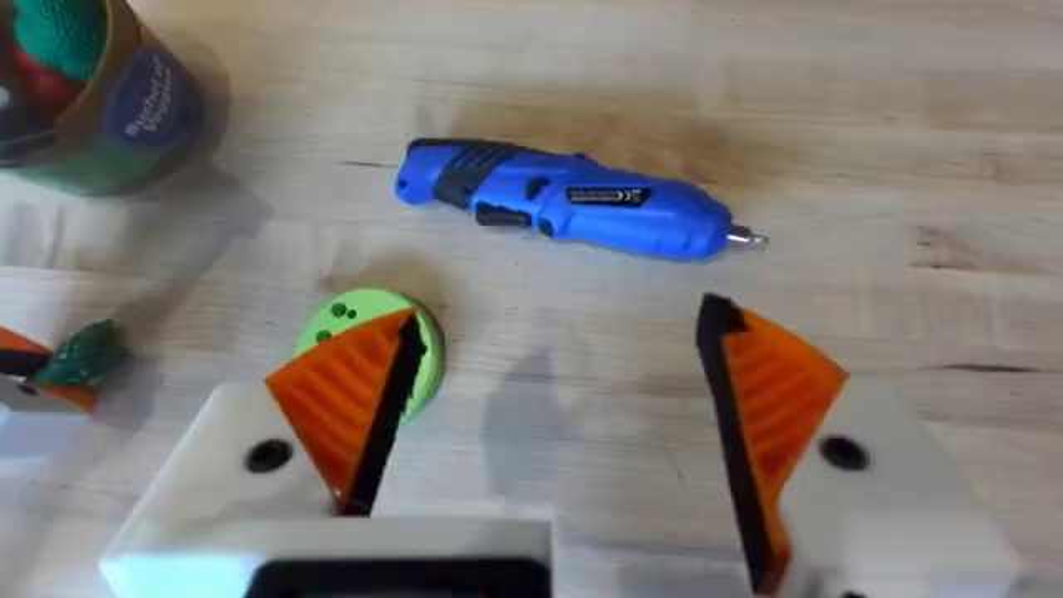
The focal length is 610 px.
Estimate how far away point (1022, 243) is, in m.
0.38
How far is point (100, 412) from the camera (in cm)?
40.3
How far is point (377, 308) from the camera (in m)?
0.38
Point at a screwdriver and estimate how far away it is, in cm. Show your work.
Position in the image: (565, 200)
Endpoints: (402, 164), (751, 231)
Span in the image = √((751 - 402)² + (231 - 164)²) = 355 px
Real span ≈ 22.4 cm
Depth = focal length × real span / span in the image = 610 × 22.4 / 355 = 38.5 cm
